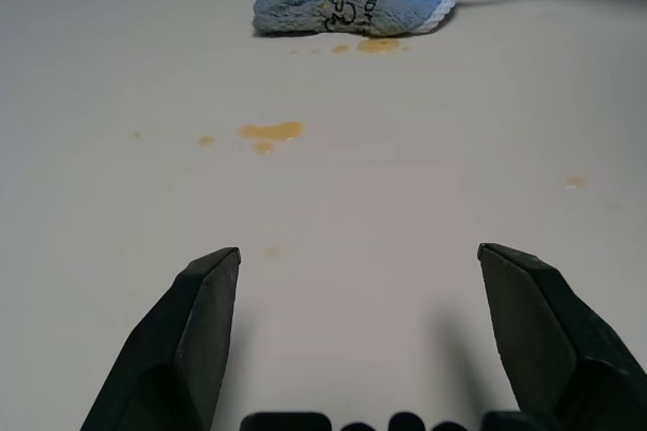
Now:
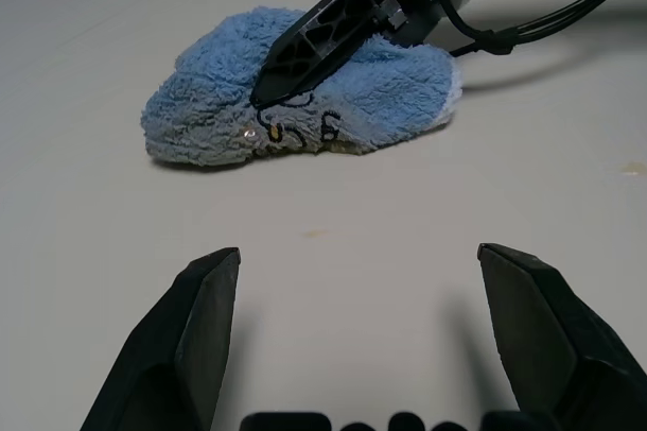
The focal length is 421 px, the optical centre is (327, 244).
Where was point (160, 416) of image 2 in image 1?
on the gripper
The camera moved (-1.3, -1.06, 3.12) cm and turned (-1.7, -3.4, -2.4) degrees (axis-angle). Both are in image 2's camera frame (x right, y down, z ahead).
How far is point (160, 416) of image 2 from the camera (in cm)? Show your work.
Same point in image 1: it moves with the camera, so can't triangulate
Depth by eye ≈ 7.3 cm
